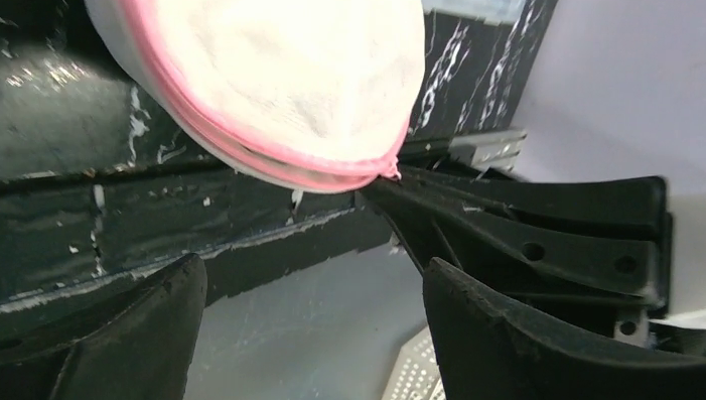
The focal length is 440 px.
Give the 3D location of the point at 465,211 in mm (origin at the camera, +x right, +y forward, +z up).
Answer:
(49, 196, -5)

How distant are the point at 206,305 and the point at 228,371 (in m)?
0.10

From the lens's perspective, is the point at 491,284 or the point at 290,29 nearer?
the point at 290,29

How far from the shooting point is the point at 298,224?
38.9cm

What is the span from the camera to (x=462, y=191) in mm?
200

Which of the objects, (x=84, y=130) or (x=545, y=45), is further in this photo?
(x=545, y=45)

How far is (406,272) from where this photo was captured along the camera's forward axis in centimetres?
63.4

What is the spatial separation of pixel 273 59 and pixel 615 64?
25.83 inches

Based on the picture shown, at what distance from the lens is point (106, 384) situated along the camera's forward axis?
0.250 feet

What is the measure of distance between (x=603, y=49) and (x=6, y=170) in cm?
71.5

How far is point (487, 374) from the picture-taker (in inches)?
3.70

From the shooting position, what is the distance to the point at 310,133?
151 mm

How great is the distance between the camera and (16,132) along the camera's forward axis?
7.60 inches

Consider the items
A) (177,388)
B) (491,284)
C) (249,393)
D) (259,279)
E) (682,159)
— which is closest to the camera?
(177,388)

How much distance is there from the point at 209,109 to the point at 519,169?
27.97 inches

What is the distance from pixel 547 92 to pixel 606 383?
72.6cm

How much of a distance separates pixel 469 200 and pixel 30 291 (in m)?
0.24

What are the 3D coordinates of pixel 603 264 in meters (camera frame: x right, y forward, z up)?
(0.099, 0.179, -0.026)

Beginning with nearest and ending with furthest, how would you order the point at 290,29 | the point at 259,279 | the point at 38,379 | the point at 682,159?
the point at 38,379 → the point at 290,29 → the point at 259,279 → the point at 682,159

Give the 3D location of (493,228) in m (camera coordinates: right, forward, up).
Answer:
(0.060, 0.193, -0.012)

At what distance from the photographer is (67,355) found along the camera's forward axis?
6.5cm

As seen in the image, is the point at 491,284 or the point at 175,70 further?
the point at 491,284

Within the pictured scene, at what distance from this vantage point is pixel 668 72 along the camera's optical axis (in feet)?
1.99
